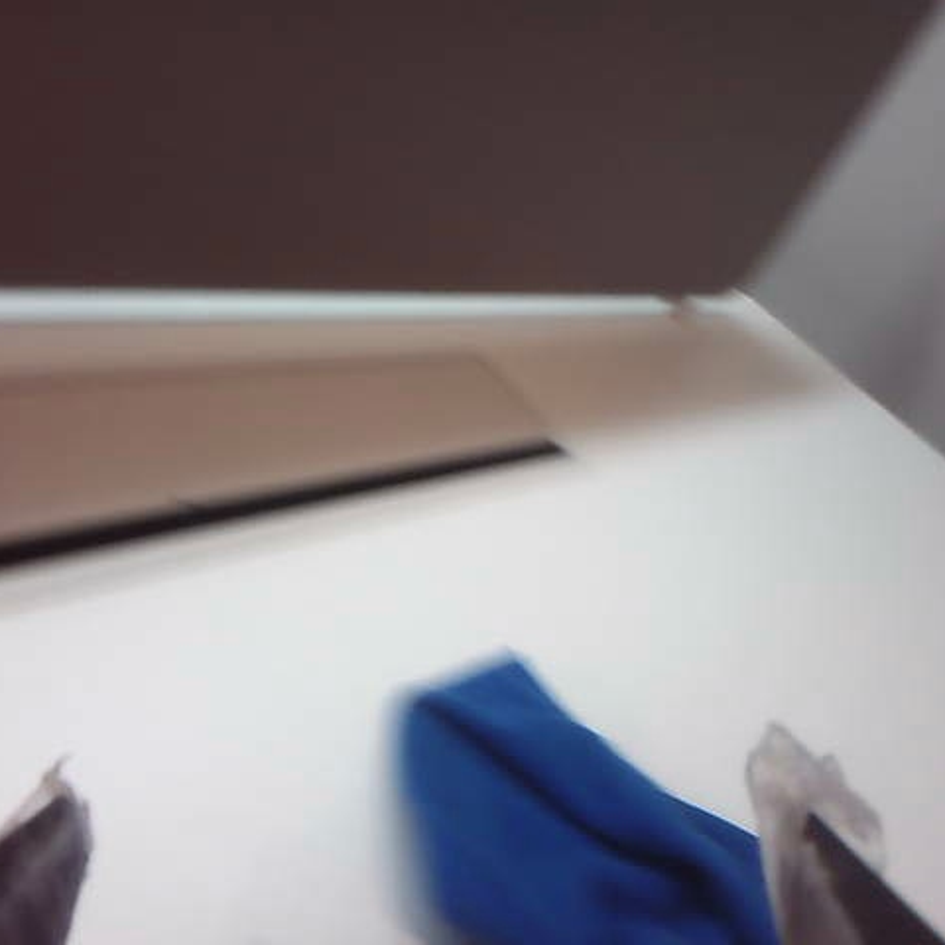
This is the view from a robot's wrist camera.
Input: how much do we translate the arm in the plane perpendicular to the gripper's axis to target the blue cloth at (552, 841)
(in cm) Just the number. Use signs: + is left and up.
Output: -2, -19
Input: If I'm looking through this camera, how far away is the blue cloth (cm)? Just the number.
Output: 32
